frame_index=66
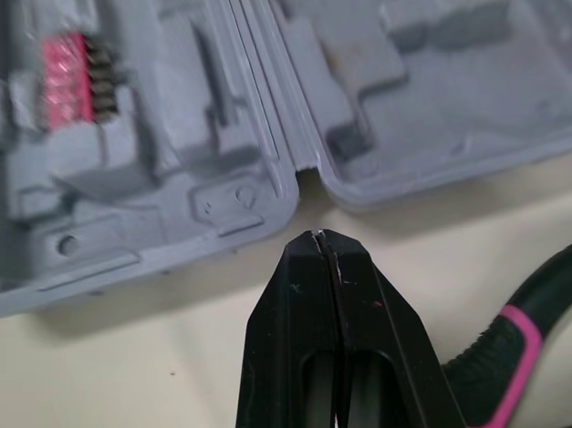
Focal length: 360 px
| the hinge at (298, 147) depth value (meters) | 0.126 |
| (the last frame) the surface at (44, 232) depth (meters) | 0.132 |
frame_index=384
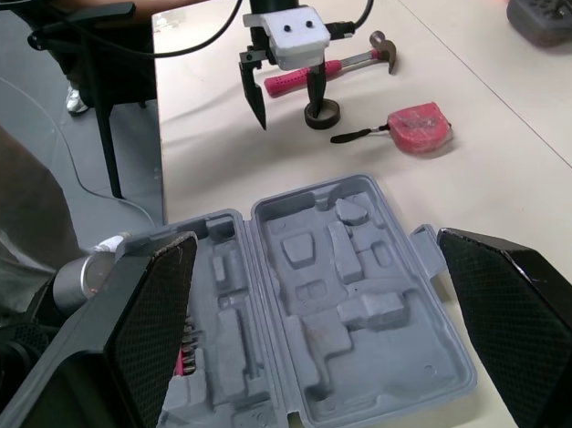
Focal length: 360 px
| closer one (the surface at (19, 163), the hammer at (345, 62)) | hammer at (345, 62) |
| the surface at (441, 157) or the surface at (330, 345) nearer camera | surface at (330, 345) |
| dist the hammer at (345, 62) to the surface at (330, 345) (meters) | 0.357 |
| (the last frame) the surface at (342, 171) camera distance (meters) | 0.372 |
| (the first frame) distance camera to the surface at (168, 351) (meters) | 0.125 |
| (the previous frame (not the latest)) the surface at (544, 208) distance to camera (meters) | 0.131 |
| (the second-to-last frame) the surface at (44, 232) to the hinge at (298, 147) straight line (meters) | 0.099 |
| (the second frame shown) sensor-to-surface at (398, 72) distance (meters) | 0.453 |
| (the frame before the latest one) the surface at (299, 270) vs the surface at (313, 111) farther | surface at (313, 111) |
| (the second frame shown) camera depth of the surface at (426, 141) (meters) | 0.362 |
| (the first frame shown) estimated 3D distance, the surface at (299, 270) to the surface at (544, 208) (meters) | 0.111 |
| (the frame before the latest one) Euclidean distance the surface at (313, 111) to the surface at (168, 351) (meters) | 0.101 |
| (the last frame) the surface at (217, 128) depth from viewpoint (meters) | 0.437 |
